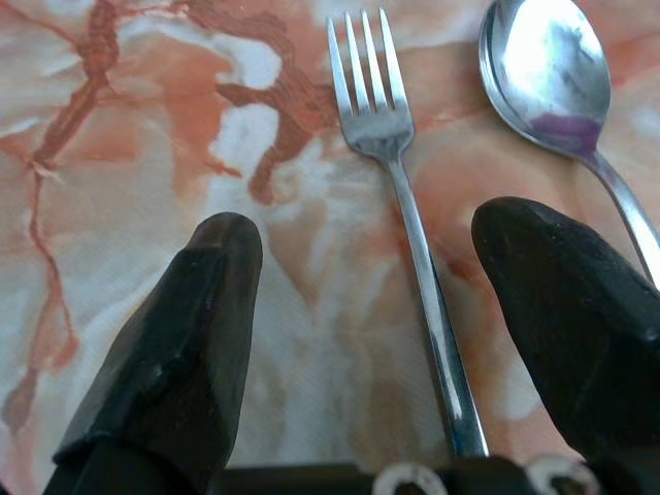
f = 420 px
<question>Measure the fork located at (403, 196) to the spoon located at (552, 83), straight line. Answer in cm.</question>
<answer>~5.6 centimetres</answer>
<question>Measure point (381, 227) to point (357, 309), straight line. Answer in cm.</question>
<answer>~2.6 centimetres</answer>
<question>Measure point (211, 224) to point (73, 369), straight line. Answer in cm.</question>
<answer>~6.2 centimetres</answer>
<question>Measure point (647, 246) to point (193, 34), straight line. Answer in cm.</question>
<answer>~17.7 centimetres</answer>
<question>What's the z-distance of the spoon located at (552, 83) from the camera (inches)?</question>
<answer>~4.9 inches</answer>
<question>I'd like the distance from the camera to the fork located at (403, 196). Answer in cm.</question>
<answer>~12.2 centimetres</answer>
